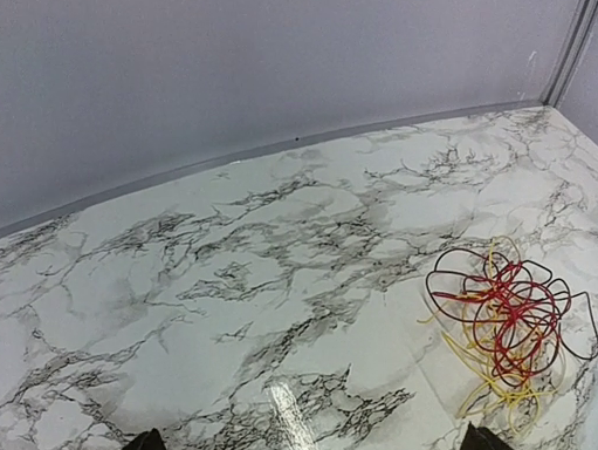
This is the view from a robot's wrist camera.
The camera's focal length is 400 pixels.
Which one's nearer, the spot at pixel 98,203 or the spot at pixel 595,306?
The spot at pixel 595,306, it seems.
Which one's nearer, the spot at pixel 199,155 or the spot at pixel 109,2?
The spot at pixel 109,2, it seems.
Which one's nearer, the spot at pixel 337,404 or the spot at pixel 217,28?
The spot at pixel 337,404, it seems.
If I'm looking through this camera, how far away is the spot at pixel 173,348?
Its depth is about 31.0 cm.
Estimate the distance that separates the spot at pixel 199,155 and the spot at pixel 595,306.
Close to 49.7 cm.
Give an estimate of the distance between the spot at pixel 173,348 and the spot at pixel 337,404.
They're about 14.3 cm apart.
